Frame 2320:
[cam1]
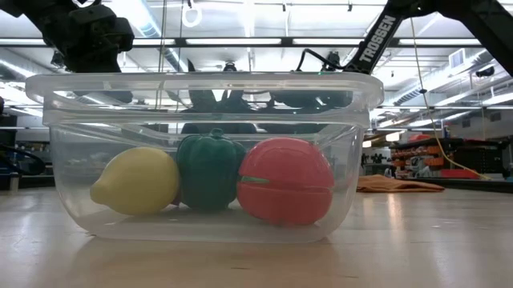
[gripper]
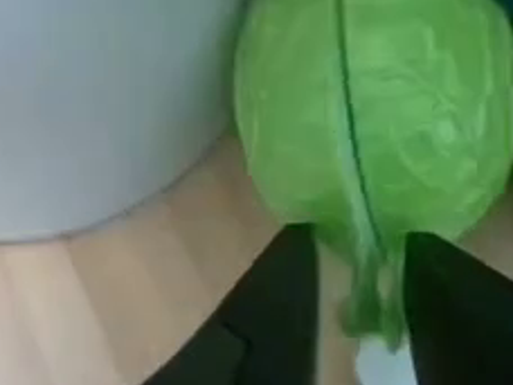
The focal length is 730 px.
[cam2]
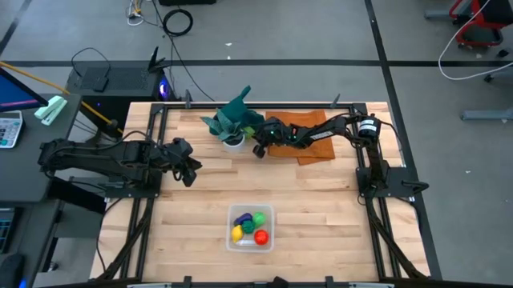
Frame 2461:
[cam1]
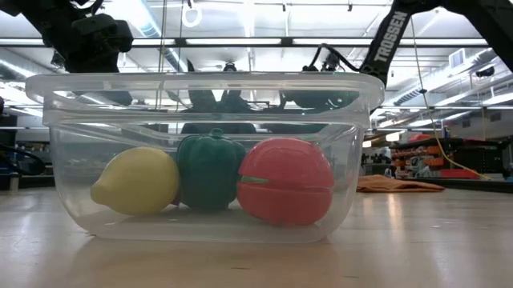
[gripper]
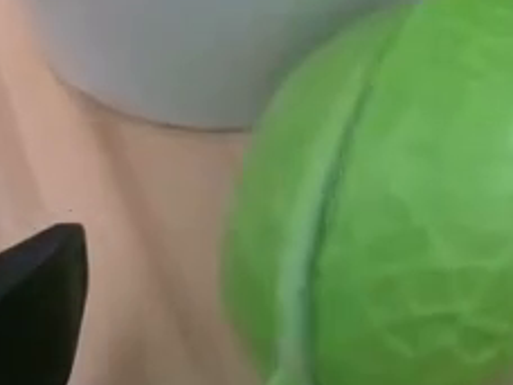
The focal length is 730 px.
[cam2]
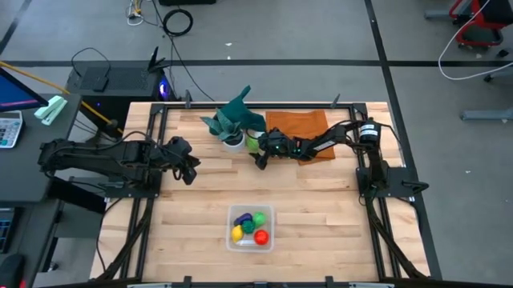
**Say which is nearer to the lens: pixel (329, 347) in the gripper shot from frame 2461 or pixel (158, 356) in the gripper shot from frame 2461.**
pixel (329, 347) in the gripper shot from frame 2461

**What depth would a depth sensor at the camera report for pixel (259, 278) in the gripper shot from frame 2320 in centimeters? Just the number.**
8.7

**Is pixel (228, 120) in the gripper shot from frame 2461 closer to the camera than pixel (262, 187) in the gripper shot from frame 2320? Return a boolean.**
false

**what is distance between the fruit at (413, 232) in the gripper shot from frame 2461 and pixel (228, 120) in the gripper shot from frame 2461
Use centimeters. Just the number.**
6.7

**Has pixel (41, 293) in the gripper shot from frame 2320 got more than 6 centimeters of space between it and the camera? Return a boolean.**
true

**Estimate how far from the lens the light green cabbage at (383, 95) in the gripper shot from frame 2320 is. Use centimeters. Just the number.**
10.6

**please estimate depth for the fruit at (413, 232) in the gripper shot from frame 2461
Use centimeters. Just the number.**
8.7

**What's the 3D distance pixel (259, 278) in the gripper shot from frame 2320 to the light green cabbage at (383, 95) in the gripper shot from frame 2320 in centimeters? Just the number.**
3.6

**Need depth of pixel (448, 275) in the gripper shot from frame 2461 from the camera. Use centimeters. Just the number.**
8.8

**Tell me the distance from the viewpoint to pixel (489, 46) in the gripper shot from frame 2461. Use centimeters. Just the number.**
9.4

